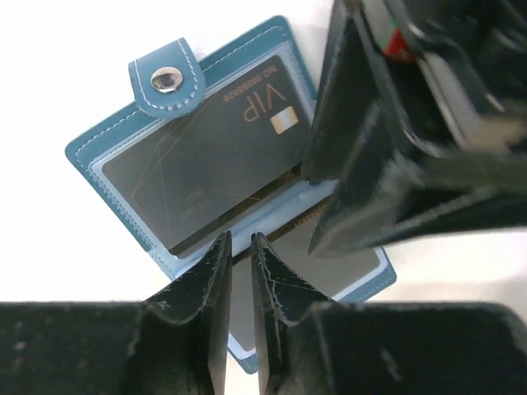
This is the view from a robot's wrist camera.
to avoid bumping into the snap button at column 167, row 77, should the gripper go left or right?
right
Quick check: is the end effector to the right of the blue card holder at column 136, row 156?
yep
If the gripper moves 5.1 centimetres straight forward, do its fingertips undershoot the position level with the snap button?
nope
Picture-wise, does getting the snap button to the blue card holder at column 136, row 156 require moving it down or up?
down
